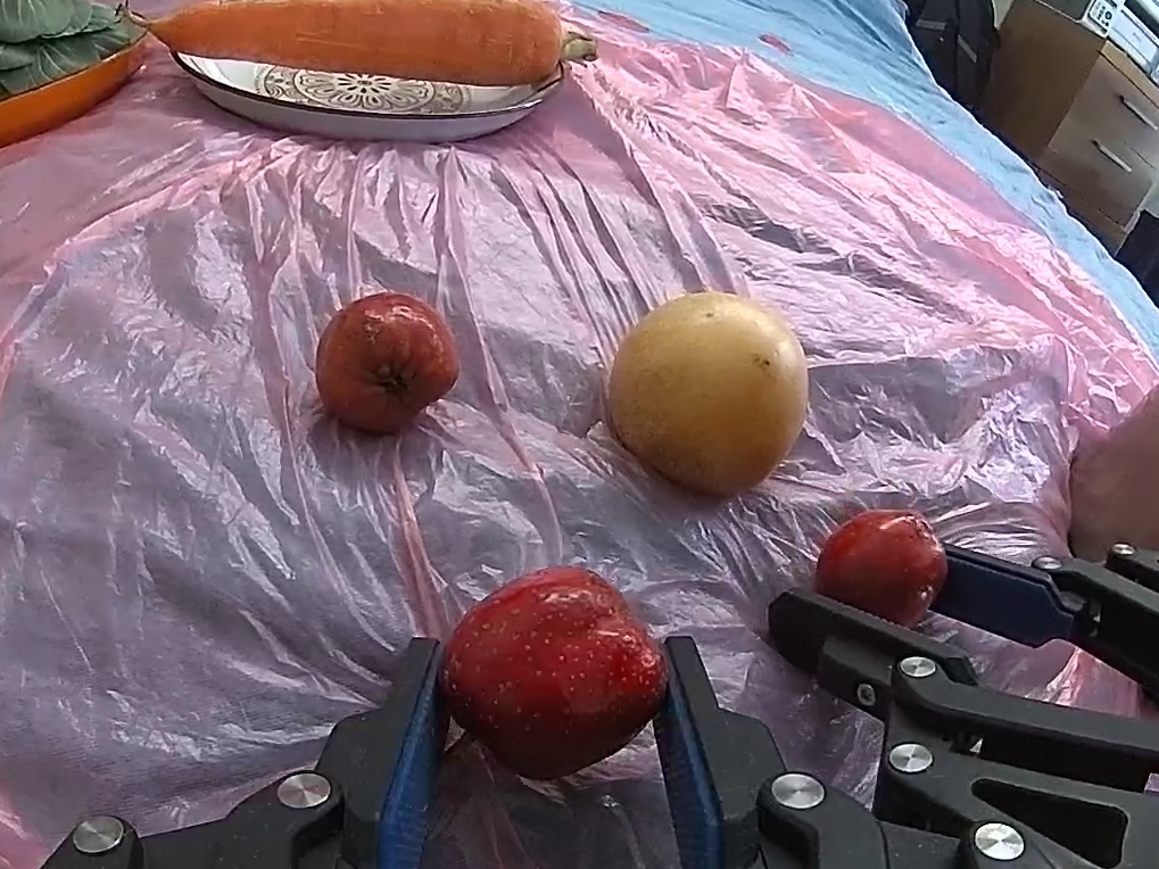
(1) After rotating the image 360 degrees, is the dresser on the left or right of the dark red apple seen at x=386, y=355?
Solution: right
(2) To push the dresser toward the dark red apple, which side of the dresser does my hand go on, left or right, from the camera's view?
Solution: right
(3) Cropping slivers off the image's lower edge, which object is lost sooner, the dresser or the large yellow round fruit seen at x=709, y=381?
Solution: the large yellow round fruit
(4) Sweeping upward from the bottom border of the picture, would the large yellow round fruit seen at x=709, y=381 be reached after the dresser?
Solution: no
